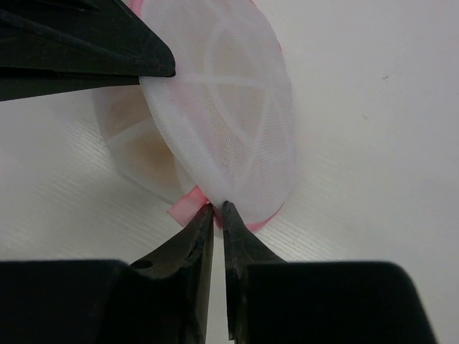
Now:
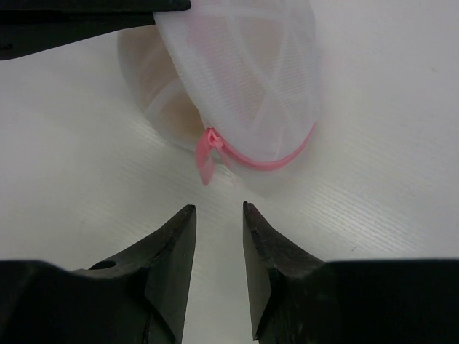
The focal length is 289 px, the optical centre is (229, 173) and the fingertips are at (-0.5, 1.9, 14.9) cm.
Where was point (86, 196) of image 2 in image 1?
[7, 222]
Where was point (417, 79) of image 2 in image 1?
[352, 124]
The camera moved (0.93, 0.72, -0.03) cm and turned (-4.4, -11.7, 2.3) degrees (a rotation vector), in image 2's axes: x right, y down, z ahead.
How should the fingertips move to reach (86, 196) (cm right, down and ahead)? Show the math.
Same point in image 1: (7, 222)
Lens distortion: small
Without the rotation = (7, 222) rotated by (4.4, 11.7, -2.3) degrees = (92, 202)
Parallax in x = 92 - 86 = 6 px, too small to triangulate
Depth by eye: about 26.0 cm
Right of the camera: about -13.0 cm
Down from the camera: about 2.2 cm
Offset = (right, down, depth) - fingertips = (-13.0, 2.2, 26.0) - (-0.5, 1.9, 14.9) = (-12.5, 0.3, 11.1) cm
Between the fingers? no
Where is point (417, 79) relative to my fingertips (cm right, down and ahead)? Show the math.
Same point in image 1: (352, 124)
Lens distortion: small, but the shift is too small to rely on once the turn is undone
Depth by eye: about 23.8 cm
Right of the camera: about 15.7 cm
Down from the camera: about -7.8 cm
Offset = (right, down, depth) - fingertips = (15.7, -7.8, 23.8) - (-0.5, 1.9, 14.9) = (16.2, -9.7, 8.9) cm
Between the fingers? no
